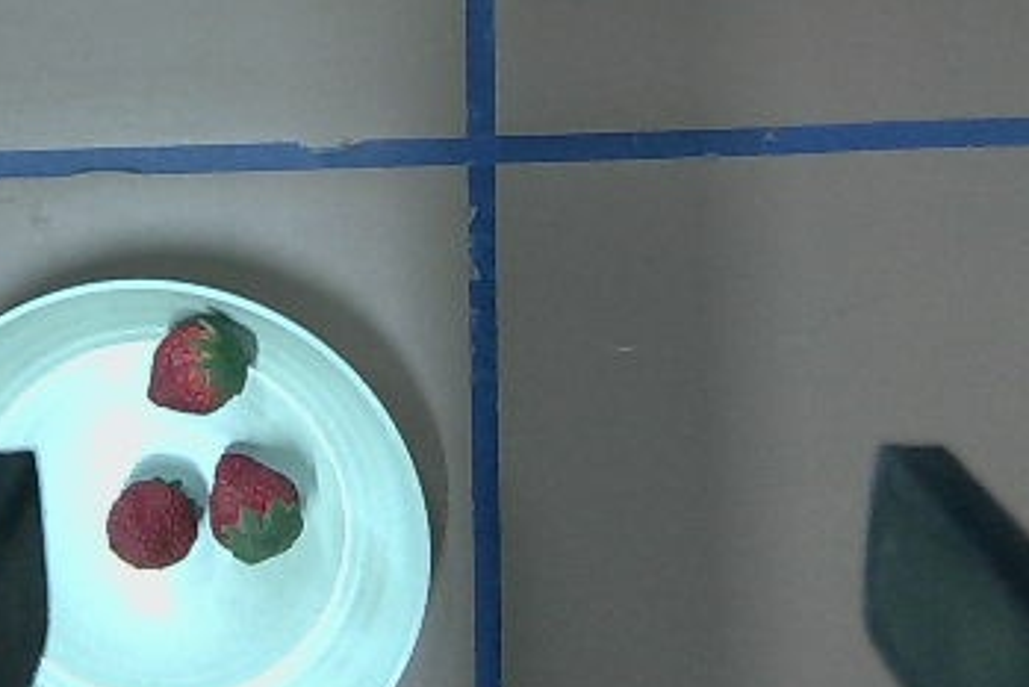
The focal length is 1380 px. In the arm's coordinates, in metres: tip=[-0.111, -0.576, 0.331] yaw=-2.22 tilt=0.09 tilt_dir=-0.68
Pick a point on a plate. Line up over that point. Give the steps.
Plate: pixel (207, 679)
Where the gripper would land: (406, 156)
Offset right in the image ≈ -0.075 m
Offset up in the image ≈ -0.194 m
Image right, in the arm's axes = (cos(yaw), sin(yaw)) = (cos(-2.22), sin(-2.22)) = (-0.605, -0.797)
Image up, in the arm's axes = (-sin(yaw), cos(yaw)) = (0.797, -0.605)
Move = offset right × image right + offset up × image up = -0.075 × (-0.605, -0.797) + (-0.194) × (0.797, -0.605) = (-0.109, 0.177) m
New position = tip + move = (-0.111, -0.576) + (-0.109, 0.177) = (-0.220, -0.399) m
Length of the move = √((-0.109)² + 0.177²) = 0.208 m
Lined up before moving (within 0.02 m)? 0.208 ≥ 0.02, so no
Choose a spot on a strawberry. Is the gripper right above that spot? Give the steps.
Strawberry: pixel (201, 361)
Where the gripper would land: (406, 156)
Offset right in the image ≈ -0.069 m
Offset up in the image ≈ -0.065 m
Image right, in the arm's axes = (cos(yaw), sin(yaw)) = (cos(-2.22), sin(-2.22)) = (-0.605, -0.797)
Image up, in the arm's axes = (-sin(yaw), cos(yaw)) = (0.797, -0.605)
Move = offset right × image right + offset up × image up = -0.069 × (-0.605, -0.797) + (-0.065) × (0.797, -0.605) = (-0.010, 0.094) m
New position = tip + move = (-0.111, -0.576) + (-0.010, 0.094) = (-0.121, -0.482) m
Length of the move = √((-0.010)² + 0.094²) = 0.095 m
Lined up (within 0.02 m)? 0.095 ≥ 0.02, so no
